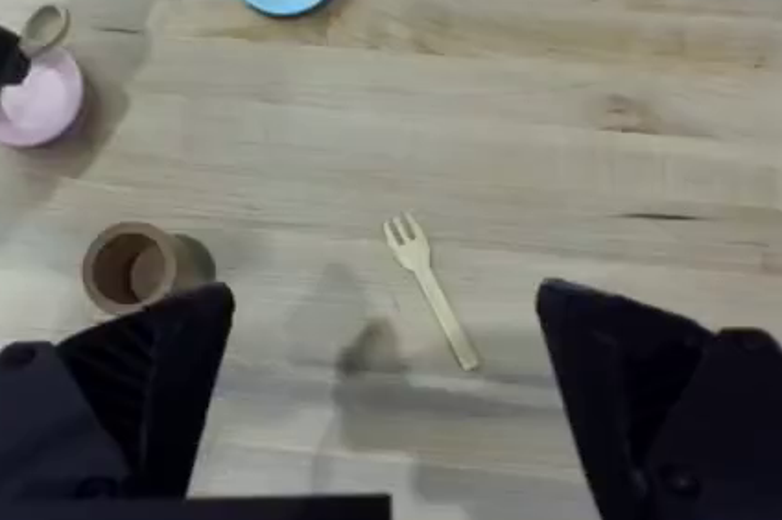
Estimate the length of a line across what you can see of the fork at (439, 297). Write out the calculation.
Actual size ≈ 11.3 cm
Endpoints: (394, 218), (478, 366)
Apparent size = sqrt((478 - 394)^2 + (366 - 218)^2) = 170 px
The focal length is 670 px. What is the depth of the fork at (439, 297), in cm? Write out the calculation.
Depth = focal length * actual size / apparent size = 670 * 11.3 / 170 = 44.5 cm
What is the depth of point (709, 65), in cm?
47.0
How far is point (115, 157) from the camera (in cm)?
47.5
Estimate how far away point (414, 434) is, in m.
0.44
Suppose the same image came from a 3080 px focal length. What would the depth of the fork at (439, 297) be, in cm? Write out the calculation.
Depth = focal length * actual size / apparent size = 3080 * 11.3 / 170 = 204.7 cm
